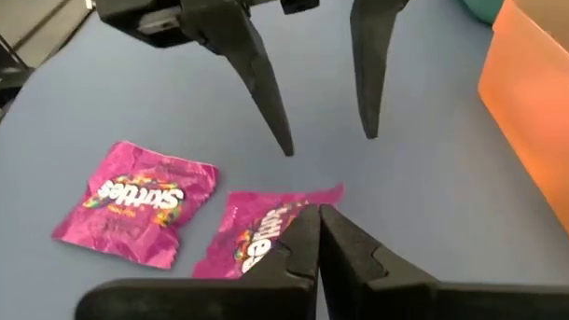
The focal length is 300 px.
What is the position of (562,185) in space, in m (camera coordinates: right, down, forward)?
(0.145, 0.013, 0.153)

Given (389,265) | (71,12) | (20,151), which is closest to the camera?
(389,265)

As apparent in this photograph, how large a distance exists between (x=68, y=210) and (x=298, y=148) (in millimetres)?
150

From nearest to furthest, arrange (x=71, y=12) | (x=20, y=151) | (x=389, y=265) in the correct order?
1. (x=389, y=265)
2. (x=20, y=151)
3. (x=71, y=12)

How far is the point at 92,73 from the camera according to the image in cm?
28.4

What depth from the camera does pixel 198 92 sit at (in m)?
0.253

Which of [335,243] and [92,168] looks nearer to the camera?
[335,243]

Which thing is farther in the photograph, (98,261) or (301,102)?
(301,102)

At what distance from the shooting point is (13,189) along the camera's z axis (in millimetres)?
205

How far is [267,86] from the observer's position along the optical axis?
146 millimetres

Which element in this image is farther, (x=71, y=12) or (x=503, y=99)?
(x=71, y=12)

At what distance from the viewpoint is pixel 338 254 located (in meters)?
0.077

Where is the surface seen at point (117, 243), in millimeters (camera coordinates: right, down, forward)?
(-90, 45, 165)

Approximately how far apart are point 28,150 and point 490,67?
336mm

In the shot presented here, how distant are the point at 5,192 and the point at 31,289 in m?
0.081

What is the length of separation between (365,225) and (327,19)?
0.230m

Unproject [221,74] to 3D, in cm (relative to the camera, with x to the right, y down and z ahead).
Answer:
(-5.5, -7.5, 26.6)

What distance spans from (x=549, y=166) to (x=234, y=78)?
224 mm

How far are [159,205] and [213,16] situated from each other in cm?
10.6

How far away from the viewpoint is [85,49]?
0.310 m

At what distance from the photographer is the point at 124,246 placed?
164mm

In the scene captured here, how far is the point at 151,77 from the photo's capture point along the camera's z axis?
272mm

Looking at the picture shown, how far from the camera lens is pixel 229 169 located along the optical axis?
0.201 meters
